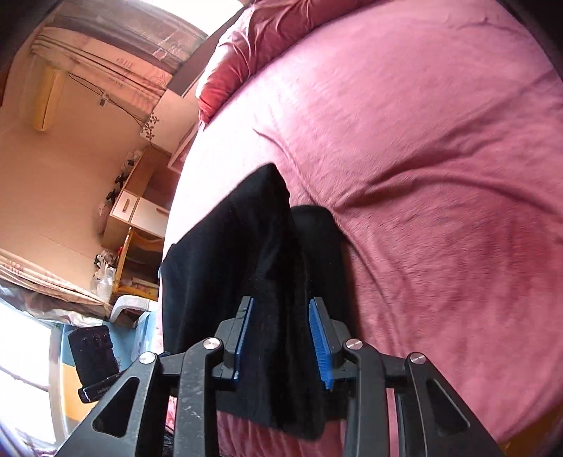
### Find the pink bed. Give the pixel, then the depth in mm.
(422,176), 152 mm

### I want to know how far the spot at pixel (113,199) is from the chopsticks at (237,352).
I'd need a view that shows the chopsticks, and this one doesn't.

